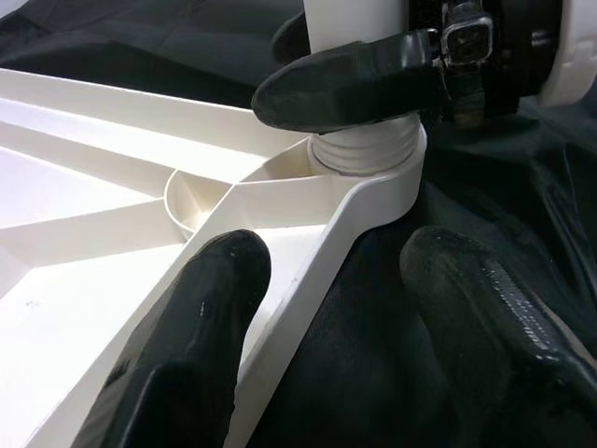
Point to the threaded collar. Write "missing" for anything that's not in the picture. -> column 361, row 150
